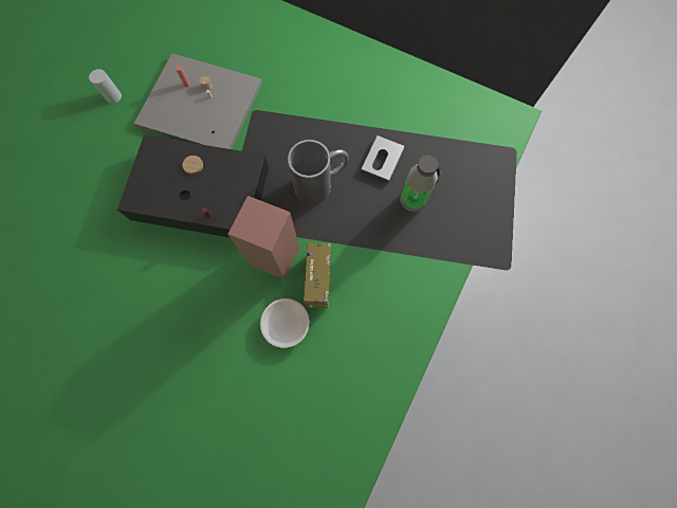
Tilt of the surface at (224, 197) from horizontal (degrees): 0
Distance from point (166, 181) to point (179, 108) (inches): 7
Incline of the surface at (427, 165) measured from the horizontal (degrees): 1
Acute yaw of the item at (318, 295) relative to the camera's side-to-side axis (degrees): 88
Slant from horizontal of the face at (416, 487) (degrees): 0
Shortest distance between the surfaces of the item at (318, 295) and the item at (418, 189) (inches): 6
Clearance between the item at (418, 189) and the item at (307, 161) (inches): 4
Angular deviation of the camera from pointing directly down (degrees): 17
